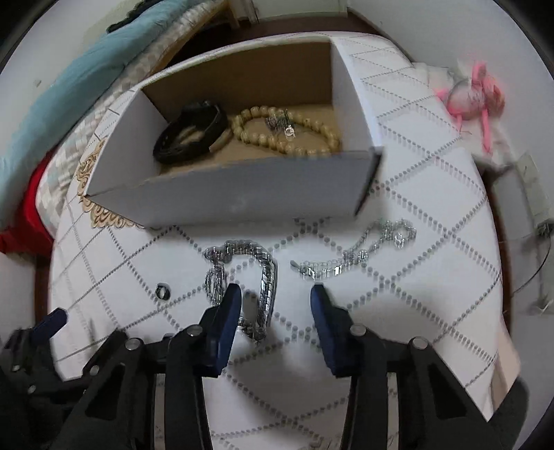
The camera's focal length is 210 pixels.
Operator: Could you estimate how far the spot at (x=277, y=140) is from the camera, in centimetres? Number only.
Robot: 15.9
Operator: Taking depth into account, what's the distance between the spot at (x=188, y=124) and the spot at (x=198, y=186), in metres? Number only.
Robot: 0.137
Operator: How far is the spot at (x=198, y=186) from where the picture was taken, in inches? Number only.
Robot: 3.9
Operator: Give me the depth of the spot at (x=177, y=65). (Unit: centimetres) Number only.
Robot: 27.0
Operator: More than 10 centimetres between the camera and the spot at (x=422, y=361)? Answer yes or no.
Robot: No
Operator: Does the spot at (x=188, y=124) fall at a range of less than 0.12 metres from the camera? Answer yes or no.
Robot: No
